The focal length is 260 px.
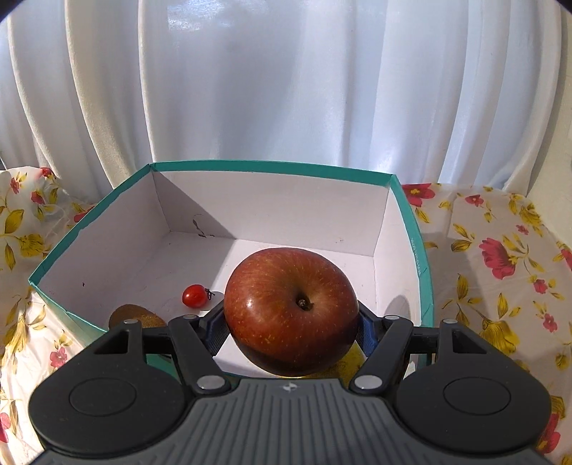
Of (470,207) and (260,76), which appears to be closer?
(260,76)

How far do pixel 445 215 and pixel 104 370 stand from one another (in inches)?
17.37

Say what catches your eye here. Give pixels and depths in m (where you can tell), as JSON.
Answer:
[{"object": "big red apple", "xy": [291, 307], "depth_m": 0.100}, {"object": "brown kiwi", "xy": [133, 316]}, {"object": "teal box", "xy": [271, 166], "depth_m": 0.266}, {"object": "cherry tomato", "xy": [193, 295], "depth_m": 0.248}]

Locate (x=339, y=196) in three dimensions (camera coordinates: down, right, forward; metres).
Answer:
(-0.045, 0.052, 0.269)

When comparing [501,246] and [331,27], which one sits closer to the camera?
[331,27]

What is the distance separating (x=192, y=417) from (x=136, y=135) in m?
0.455

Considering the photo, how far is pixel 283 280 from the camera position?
104 millimetres

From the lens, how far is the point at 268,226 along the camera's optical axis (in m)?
0.315

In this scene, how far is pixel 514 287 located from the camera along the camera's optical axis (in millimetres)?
254

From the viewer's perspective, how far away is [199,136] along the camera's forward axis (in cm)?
37.7

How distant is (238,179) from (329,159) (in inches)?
7.49

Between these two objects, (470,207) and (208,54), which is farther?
(470,207)

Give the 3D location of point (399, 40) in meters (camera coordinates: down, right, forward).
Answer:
(-0.278, 0.153, 0.269)

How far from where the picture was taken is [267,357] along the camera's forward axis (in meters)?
0.096

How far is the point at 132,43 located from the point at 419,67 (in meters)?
0.421

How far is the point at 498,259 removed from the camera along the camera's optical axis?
296 mm

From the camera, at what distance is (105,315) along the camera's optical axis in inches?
9.44

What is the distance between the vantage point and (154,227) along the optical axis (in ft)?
1.054
